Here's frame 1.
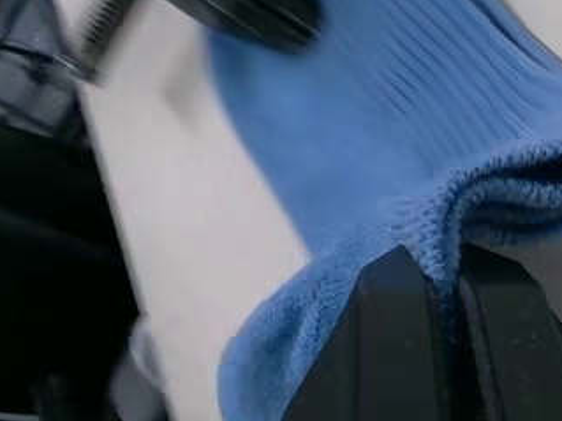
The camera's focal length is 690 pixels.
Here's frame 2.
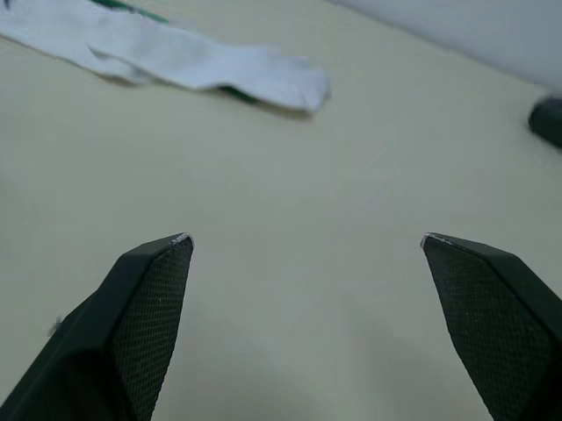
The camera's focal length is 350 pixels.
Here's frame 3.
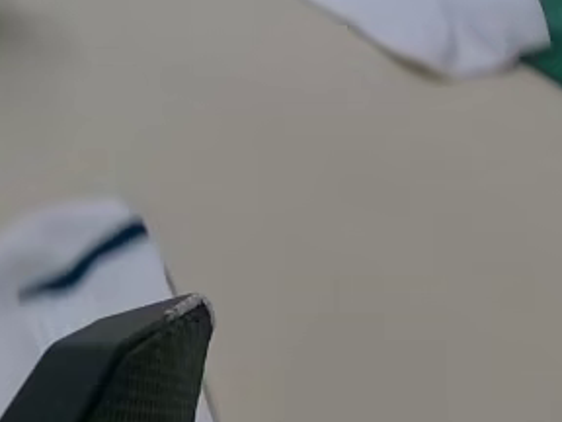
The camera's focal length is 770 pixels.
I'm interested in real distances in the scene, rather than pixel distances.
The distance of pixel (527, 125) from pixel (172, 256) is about 0.176 m.
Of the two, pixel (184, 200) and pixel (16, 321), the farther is pixel (184, 200).
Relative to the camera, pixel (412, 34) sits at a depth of 0.385 m.
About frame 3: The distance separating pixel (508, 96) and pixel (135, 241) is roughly 0.195 m.
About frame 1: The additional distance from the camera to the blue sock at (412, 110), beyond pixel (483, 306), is 0.096 m.
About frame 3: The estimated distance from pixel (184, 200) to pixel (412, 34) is 0.167 m.
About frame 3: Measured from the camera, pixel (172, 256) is 0.262 m away.
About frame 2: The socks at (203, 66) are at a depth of 0.335 m.
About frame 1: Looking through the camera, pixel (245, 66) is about 0.234 m away.
